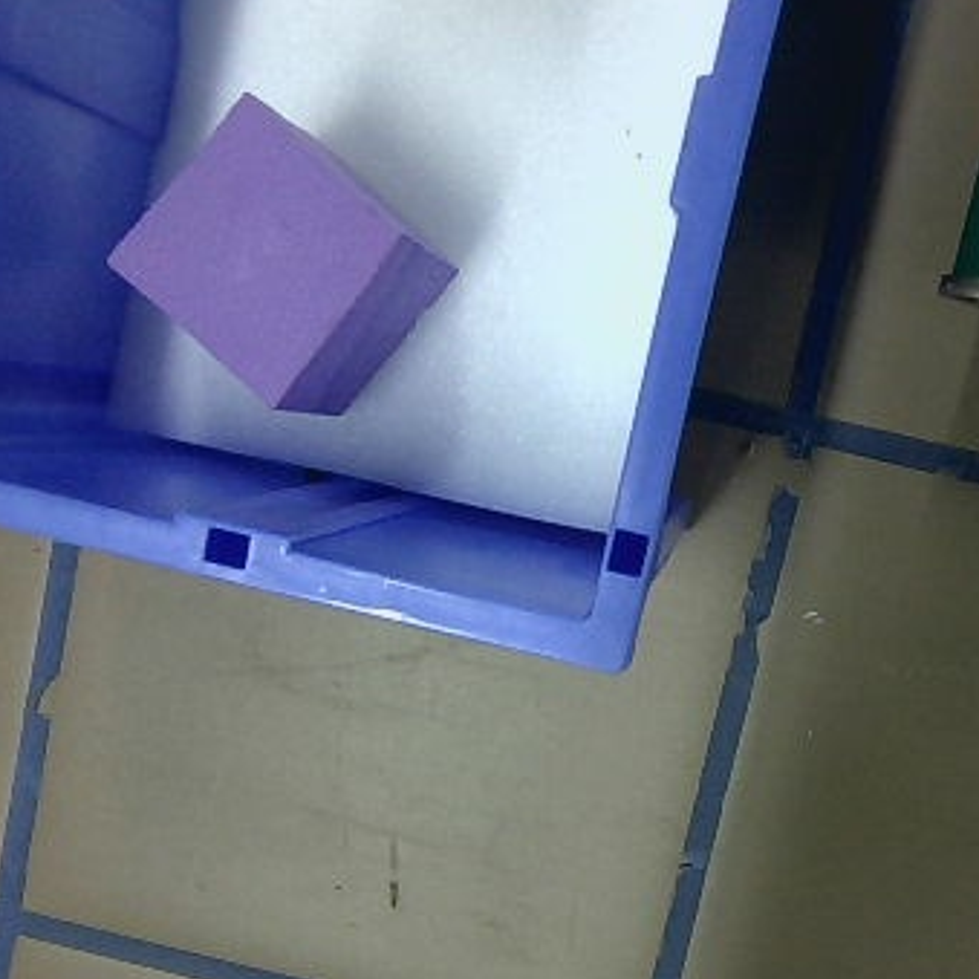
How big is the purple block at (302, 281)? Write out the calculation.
Physical size ≈ 7.5 cm
Edge pixels: (181, 175), (387, 355)
Size in pixels = √((387 - 181)² + (355 - 175)²) = 274 px
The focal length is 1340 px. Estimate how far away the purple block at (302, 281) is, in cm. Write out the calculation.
Depth = focal length × physical size / size in pixels = 1340 × 7.5 / 274 = 36.7 cm
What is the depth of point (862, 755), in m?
0.457
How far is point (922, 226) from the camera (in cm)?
43.0
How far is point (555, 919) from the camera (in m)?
0.474
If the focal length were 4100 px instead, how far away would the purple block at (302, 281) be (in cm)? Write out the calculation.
Depth = focal length × physical size / size in pixels = 4100 × 7.5 / 274 = 112.2 cm
